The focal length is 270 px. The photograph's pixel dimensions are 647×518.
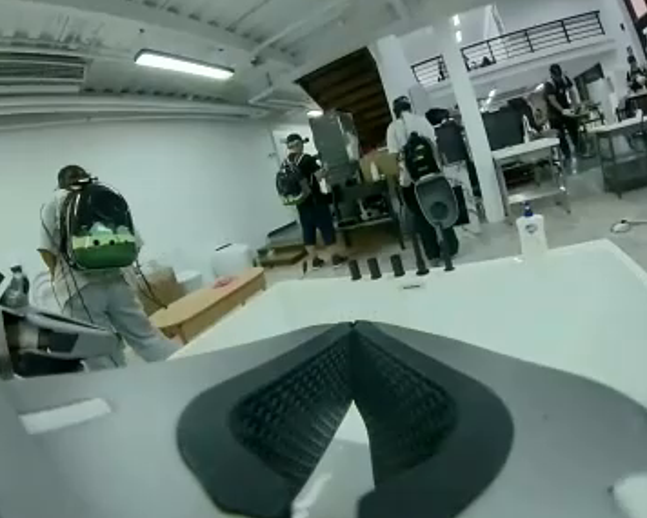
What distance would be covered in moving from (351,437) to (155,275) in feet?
8.830

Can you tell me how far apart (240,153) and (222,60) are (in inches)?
72.03

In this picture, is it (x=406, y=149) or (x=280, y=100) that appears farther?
(x=280, y=100)

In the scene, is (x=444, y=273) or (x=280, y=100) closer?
(x=444, y=273)

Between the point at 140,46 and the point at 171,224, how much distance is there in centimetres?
221.1

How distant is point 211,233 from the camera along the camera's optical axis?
160.27 inches

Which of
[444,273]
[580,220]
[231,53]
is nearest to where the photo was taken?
[444,273]

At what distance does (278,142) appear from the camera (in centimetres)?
521.6

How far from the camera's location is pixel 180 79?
2968mm

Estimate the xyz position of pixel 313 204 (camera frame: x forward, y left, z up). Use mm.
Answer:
(3141, 123, 622)

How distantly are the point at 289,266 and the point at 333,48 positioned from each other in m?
3.065

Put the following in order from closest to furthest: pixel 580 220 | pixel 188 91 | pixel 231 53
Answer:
pixel 580 220
pixel 231 53
pixel 188 91

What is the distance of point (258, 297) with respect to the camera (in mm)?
1414

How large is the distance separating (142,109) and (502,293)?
390.4 centimetres

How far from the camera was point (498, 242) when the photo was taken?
2.373m

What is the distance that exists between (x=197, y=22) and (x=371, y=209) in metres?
3.046

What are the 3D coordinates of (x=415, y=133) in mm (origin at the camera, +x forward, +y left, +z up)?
(2058, -772, 1042)

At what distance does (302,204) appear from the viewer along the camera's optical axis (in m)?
3.164

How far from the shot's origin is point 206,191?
399.0cm

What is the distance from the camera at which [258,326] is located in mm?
1265

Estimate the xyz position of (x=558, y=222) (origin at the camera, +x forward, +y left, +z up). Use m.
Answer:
(2.184, -2.356, 0.247)

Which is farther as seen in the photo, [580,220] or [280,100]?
[280,100]

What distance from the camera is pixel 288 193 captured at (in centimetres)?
294.6
